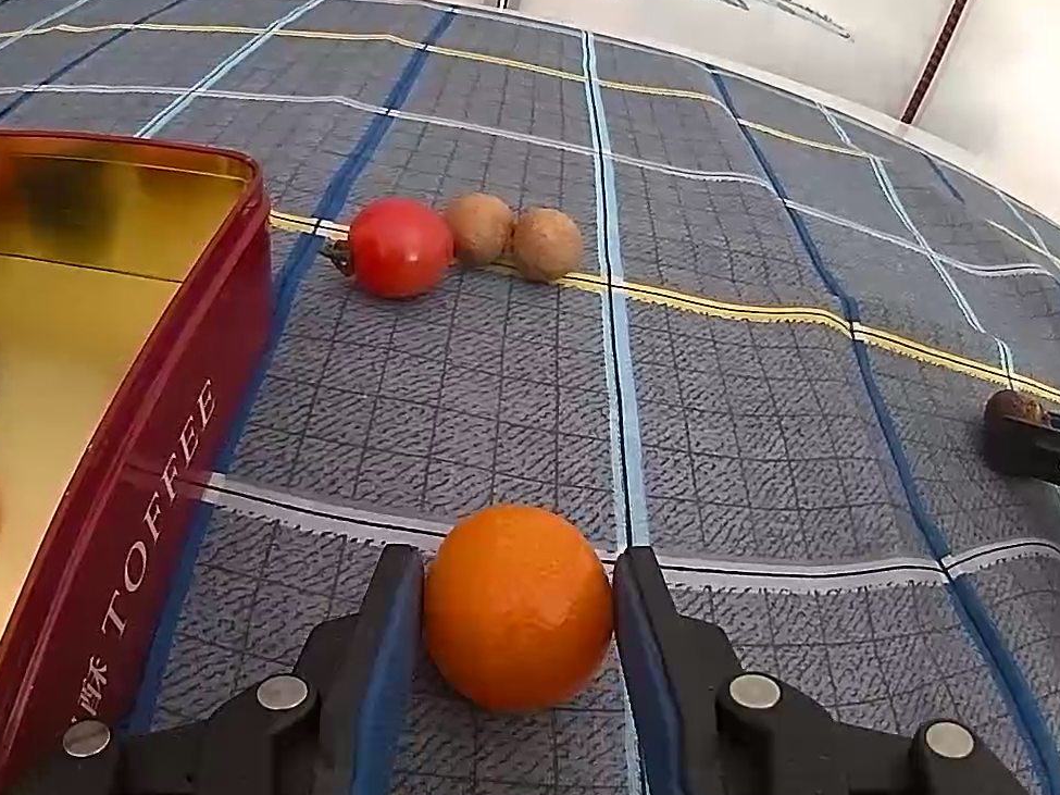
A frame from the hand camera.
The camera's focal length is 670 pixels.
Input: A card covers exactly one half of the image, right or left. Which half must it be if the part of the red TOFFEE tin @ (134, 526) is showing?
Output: right
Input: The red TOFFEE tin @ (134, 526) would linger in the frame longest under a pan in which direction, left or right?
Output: left
